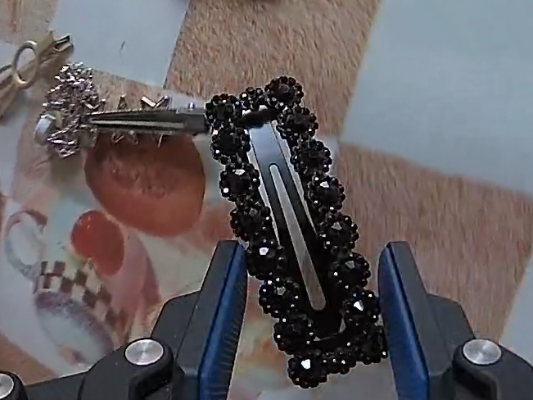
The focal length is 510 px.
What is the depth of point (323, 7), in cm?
15.9
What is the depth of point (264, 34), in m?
0.163
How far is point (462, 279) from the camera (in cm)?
14.1
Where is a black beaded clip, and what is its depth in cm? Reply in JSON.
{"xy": [307, 265], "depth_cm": 12.1}
